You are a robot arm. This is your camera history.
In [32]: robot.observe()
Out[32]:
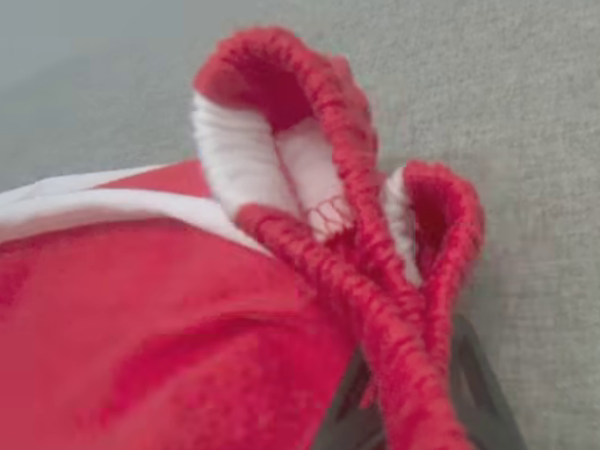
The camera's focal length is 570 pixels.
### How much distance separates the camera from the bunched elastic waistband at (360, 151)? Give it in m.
0.100

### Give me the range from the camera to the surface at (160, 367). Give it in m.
0.137

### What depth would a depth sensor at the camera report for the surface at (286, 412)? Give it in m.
0.113

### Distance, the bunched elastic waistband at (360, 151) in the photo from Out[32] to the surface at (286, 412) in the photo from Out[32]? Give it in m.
0.053

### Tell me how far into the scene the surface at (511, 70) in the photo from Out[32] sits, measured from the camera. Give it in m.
0.153

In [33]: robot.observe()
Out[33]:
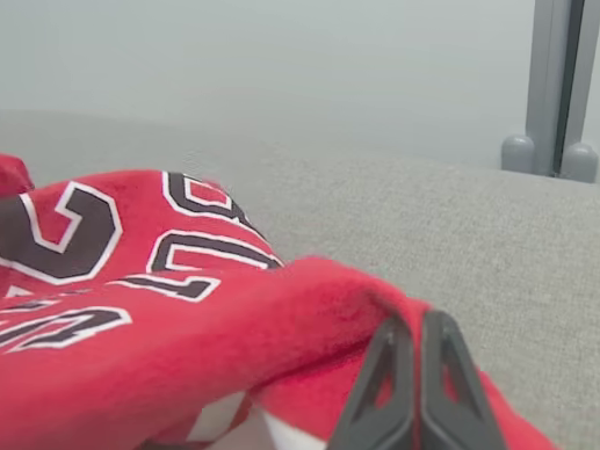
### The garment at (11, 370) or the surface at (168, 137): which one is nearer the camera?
garment at (11, 370)

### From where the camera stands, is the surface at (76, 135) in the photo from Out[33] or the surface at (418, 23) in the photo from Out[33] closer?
surface at (76, 135) in the photo from Out[33]

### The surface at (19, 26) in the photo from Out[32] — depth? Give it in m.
0.839

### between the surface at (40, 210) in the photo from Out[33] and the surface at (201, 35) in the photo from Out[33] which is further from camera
surface at (201, 35) in the photo from Out[33]

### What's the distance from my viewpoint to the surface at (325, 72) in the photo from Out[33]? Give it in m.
0.763

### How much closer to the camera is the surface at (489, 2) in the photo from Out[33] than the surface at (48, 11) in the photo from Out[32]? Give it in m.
0.199

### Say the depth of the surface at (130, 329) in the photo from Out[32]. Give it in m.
0.151

